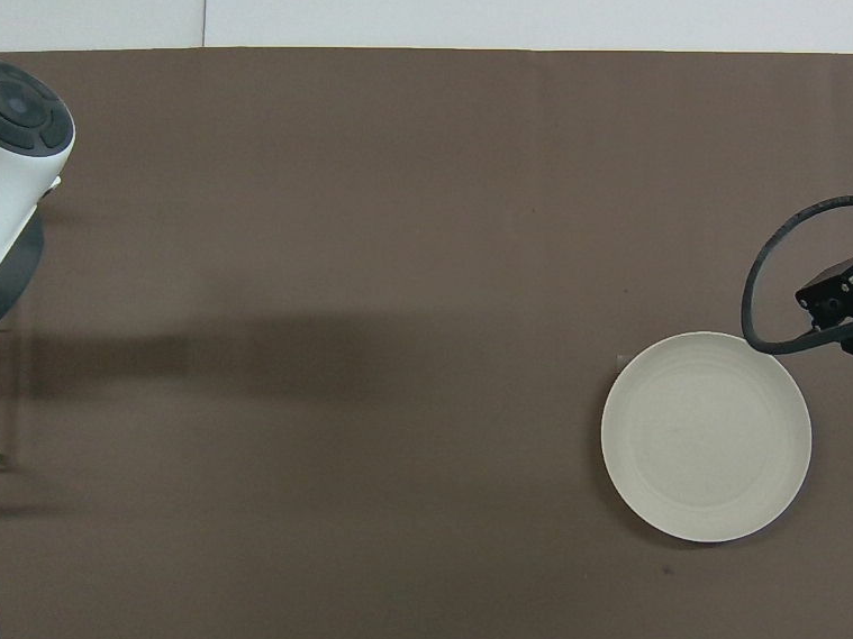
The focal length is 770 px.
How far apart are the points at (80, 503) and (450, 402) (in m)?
0.418
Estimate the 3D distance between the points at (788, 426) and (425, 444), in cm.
39.9
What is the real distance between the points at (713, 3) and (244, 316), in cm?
65.9
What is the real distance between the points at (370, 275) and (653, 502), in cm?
40.5
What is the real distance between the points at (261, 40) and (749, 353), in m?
0.665
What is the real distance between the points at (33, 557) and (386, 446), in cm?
40.1
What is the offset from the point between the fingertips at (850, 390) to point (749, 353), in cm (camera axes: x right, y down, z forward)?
2.4, -3.5, 31.8
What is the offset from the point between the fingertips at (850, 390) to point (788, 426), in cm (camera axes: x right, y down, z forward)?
6.7, 4.5, 31.9
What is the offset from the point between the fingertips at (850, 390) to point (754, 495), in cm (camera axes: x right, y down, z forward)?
2.9, 12.0, 31.4
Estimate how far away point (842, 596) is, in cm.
83.5
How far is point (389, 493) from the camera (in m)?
0.844
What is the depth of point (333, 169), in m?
0.887
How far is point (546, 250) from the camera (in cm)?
87.8
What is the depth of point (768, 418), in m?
0.847
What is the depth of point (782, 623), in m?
0.826
